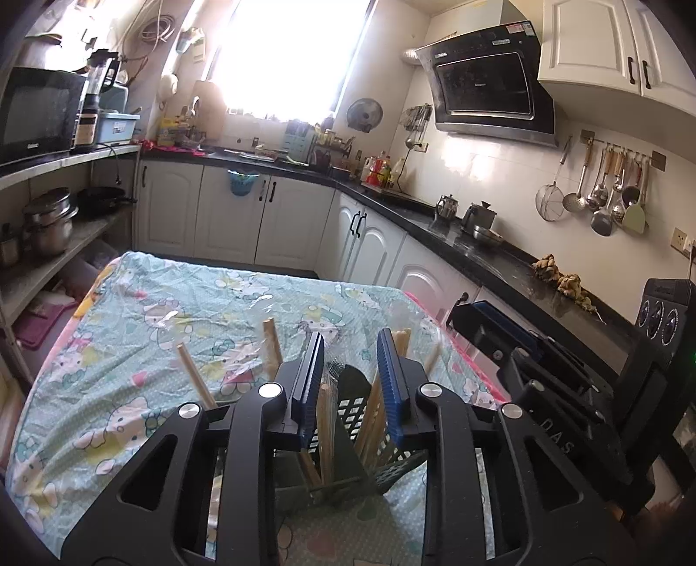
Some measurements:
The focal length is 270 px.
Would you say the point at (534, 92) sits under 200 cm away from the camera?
Yes
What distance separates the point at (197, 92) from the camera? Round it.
Estimated at 140 cm.
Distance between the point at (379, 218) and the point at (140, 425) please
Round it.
That's roughly 109 cm.
